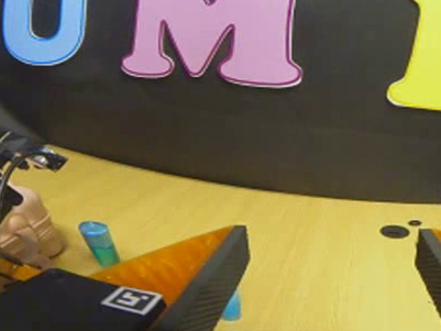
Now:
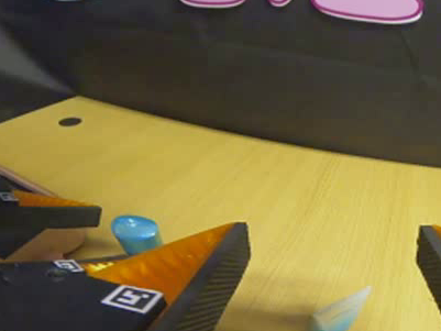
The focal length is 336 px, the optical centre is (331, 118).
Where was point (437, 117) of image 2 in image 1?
[327, 158]
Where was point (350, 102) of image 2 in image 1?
[256, 150]
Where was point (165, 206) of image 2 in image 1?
[119, 230]
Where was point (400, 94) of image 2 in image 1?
[294, 141]
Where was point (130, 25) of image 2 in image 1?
[89, 89]
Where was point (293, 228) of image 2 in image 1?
hidden
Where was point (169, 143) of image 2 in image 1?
[123, 185]
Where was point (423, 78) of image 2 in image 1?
[310, 128]
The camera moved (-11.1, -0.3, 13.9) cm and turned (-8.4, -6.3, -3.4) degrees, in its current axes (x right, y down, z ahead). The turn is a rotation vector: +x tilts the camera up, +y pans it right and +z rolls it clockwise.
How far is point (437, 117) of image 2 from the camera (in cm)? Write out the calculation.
In image 1: (327, 158)
Lens distortion: too large to triangulate
Depth by eye: about 53.5 cm
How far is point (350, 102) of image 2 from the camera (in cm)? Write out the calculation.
In image 1: (256, 150)
Lens distortion: too large to triangulate
Depth by eye: about 54.7 cm
